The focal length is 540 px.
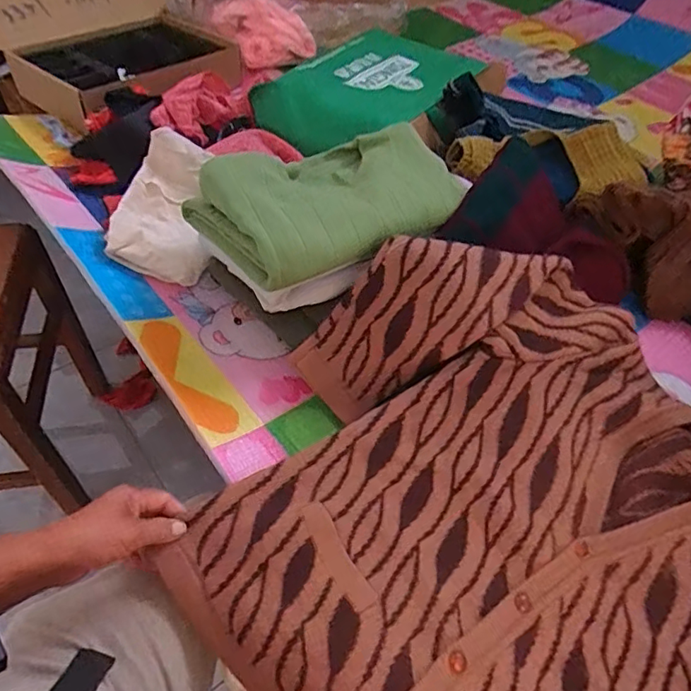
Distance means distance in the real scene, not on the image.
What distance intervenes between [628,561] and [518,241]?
0.385 m

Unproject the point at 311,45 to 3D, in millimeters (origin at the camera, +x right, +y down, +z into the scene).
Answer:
(-80, -698, 1267)

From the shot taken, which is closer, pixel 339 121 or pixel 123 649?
pixel 123 649

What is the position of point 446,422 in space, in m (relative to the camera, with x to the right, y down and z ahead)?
(0.110, 0.084, 0.596)

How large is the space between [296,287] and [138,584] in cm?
34.5

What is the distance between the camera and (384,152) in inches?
28.50

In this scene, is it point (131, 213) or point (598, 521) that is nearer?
point (598, 521)

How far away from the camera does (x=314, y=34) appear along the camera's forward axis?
1.248 m

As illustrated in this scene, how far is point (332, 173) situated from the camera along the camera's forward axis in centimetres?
73.8

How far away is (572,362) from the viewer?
61.9 cm

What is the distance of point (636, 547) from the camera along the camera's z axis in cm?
53.9

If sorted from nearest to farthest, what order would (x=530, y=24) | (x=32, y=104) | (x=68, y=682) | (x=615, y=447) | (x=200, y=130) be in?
(x=68, y=682), (x=615, y=447), (x=200, y=130), (x=32, y=104), (x=530, y=24)

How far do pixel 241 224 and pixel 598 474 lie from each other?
0.472 meters

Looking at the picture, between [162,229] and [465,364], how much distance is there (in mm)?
485

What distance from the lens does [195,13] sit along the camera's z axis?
1.339 metres

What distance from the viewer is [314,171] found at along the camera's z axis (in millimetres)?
743

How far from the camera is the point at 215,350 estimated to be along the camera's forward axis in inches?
27.41

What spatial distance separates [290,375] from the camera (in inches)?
26.89

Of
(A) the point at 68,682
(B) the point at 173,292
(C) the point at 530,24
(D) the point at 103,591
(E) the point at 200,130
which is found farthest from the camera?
(C) the point at 530,24

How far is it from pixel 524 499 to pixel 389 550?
0.149m

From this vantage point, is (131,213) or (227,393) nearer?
(227,393)

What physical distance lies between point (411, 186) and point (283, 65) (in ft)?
2.488

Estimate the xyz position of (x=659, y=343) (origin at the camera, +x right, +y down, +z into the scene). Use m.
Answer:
(0.432, -0.003, 0.749)
